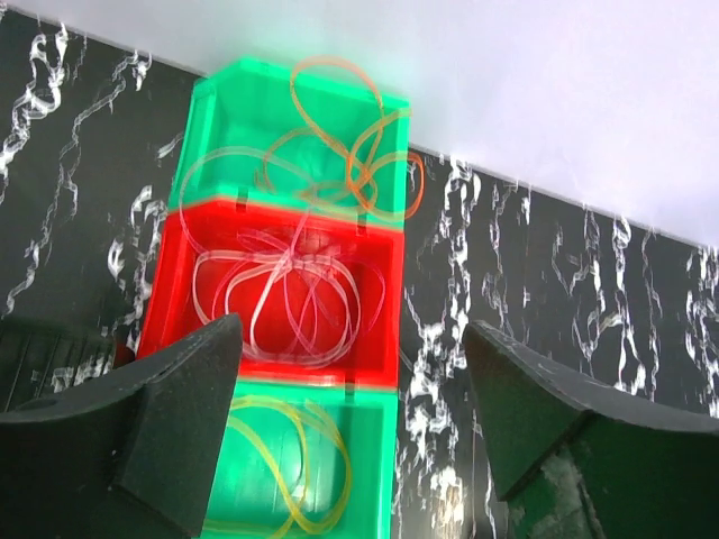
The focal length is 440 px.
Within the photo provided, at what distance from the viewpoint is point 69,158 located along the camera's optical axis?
1.170 feet

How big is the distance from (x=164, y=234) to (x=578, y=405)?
0.33 meters

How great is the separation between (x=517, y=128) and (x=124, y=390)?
409 mm

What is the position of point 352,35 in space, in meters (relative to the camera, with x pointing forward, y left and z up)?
(0.337, 0.007, 0.185)

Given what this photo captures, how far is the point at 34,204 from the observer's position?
1.116 feet

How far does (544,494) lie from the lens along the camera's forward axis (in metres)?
0.08

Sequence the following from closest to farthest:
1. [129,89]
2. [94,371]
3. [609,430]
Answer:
[609,430] → [94,371] → [129,89]

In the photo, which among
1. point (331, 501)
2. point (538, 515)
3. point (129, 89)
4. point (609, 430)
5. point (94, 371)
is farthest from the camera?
point (129, 89)

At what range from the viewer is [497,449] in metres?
0.11

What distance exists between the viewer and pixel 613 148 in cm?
41.0

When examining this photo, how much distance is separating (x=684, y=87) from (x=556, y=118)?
0.300 ft

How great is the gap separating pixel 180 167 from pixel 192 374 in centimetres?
28.8

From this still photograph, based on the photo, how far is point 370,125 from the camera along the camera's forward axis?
1.281ft

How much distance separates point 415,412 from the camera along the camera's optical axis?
38.7 centimetres

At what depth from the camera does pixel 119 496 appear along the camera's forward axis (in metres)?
0.07

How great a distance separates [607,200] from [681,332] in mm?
178

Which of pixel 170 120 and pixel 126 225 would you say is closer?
pixel 126 225

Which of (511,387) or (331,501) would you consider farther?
(331,501)

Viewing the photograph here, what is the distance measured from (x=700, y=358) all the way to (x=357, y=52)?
507 mm

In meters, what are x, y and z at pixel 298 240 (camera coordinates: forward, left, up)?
(0.350, 0.050, 0.026)

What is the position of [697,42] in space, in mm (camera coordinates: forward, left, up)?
(292, -226, 156)

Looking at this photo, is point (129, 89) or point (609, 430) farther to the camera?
point (129, 89)

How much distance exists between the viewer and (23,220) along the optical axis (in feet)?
1.10
